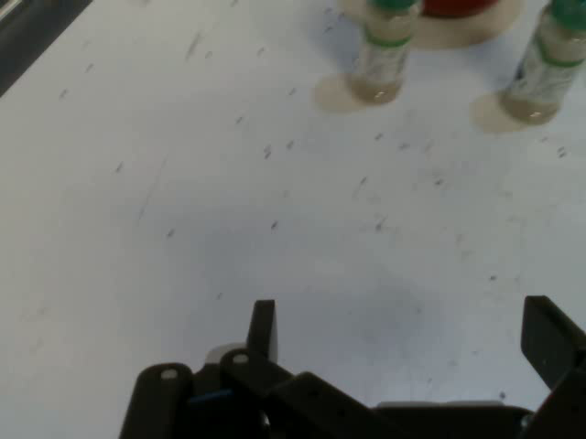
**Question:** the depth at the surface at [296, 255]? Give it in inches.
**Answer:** 13.2

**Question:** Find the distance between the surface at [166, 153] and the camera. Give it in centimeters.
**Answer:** 38.1

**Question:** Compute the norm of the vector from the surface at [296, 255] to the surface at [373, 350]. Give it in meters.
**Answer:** 0.073

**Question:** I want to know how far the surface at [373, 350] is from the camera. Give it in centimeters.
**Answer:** 30.2

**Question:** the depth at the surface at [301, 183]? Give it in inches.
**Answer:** 14.3

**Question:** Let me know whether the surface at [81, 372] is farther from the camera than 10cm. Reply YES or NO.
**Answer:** YES

